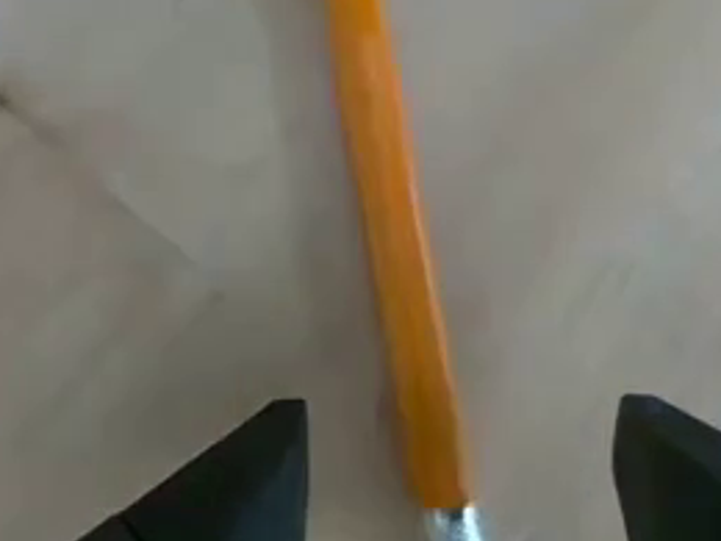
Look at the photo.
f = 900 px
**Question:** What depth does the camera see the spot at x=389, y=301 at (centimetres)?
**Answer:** It's about 11.9 centimetres away.

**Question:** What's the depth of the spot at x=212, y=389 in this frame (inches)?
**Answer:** The depth is 4.5 inches.

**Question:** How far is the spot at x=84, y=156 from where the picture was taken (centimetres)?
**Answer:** Roughly 11.6 centimetres from the viewpoint.

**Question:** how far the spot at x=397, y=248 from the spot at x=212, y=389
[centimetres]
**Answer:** Around 3.0 centimetres.

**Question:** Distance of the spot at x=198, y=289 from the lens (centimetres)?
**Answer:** About 11.6 centimetres.

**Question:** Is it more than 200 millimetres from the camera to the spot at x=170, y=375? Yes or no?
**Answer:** no

